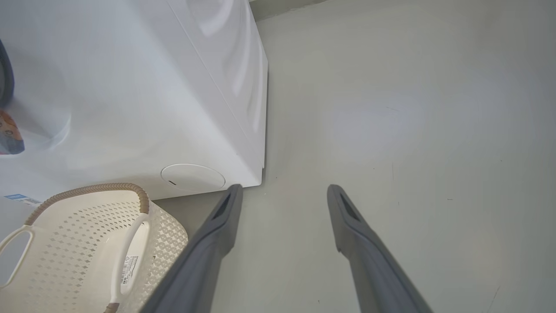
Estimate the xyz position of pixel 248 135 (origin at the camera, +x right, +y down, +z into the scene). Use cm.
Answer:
(-5.2, -3.5, 37.1)

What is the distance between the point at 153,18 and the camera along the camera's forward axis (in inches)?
7.05

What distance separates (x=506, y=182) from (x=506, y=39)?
0.372 metres

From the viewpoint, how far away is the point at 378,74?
0.495 m

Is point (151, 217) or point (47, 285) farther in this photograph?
point (47, 285)

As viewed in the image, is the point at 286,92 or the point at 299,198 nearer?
the point at 299,198

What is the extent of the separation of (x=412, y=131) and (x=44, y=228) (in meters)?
0.720

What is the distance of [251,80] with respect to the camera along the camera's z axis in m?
0.429

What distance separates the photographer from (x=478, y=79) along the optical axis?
0.413 m

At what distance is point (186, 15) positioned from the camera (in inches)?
8.96

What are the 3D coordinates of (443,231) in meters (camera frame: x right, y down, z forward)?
(0.242, 0.110, 0.304)

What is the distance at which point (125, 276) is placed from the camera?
406mm

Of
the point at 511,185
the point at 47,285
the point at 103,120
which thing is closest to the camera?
the point at 103,120

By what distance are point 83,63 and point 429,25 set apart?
2.359 ft

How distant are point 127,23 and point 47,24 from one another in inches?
2.71

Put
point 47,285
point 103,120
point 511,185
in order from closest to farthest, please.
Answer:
point 103,120, point 511,185, point 47,285

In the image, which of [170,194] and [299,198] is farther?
[170,194]

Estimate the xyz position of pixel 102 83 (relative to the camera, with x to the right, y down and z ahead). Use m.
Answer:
(-0.180, -0.074, 0.211)

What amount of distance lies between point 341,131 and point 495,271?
1.021 ft

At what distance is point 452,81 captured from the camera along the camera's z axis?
1.405 ft

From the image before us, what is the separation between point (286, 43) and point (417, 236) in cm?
64.1

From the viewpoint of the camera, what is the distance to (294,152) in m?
0.450

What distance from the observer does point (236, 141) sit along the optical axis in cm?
31.6
